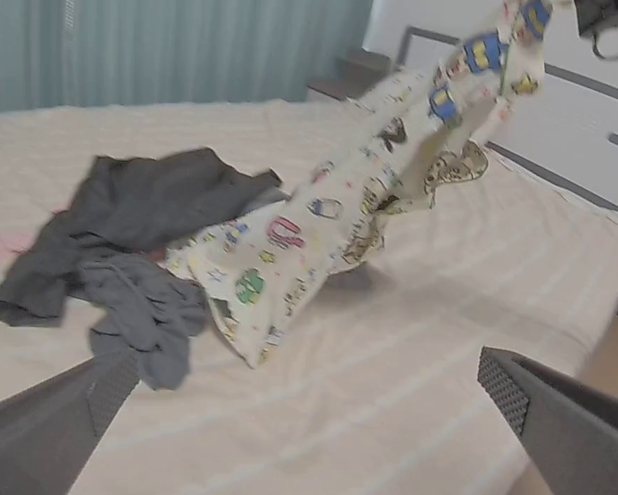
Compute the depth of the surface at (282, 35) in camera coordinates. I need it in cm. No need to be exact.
169
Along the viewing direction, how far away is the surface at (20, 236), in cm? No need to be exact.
54
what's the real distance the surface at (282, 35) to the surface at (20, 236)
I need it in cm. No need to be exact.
163
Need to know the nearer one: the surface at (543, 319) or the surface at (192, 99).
surface at (543, 319)
